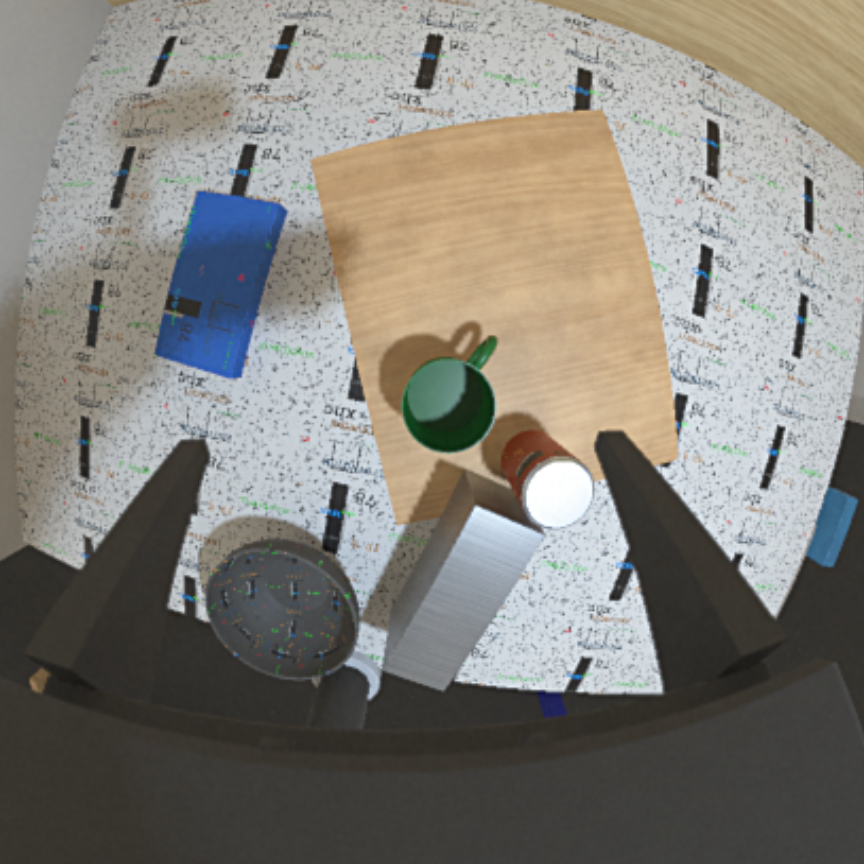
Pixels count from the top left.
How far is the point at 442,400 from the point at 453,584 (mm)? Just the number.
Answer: 189
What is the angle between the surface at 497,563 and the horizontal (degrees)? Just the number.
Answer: 0
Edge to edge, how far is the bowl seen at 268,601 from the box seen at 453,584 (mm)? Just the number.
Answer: 31
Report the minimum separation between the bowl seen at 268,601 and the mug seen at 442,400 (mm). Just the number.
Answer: 161
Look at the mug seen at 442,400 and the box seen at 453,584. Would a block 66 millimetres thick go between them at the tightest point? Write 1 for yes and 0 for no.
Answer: 0
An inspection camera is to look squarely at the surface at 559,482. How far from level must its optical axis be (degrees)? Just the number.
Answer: 90
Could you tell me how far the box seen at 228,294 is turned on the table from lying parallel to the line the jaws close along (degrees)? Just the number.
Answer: 72
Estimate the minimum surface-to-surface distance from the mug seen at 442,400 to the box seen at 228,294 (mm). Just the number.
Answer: 181
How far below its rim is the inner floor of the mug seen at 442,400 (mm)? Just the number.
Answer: 88
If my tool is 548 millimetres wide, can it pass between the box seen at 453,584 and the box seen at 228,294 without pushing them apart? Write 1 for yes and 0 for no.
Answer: 0
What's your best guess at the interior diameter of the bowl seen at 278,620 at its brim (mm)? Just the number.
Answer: 169
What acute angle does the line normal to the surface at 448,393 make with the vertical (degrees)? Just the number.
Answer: 0
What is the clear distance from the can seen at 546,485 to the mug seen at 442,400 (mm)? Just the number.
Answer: 43
